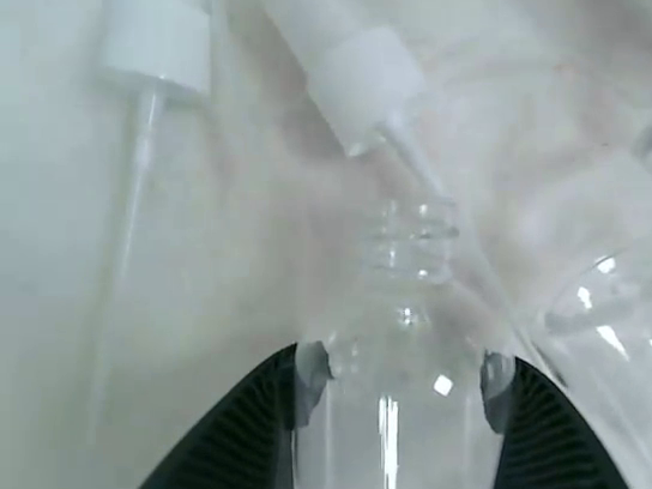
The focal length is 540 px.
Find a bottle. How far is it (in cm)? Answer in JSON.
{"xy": [403, 444], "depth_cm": 14.4}
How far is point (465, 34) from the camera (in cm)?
14.3
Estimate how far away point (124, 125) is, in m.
0.14
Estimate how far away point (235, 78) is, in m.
0.14
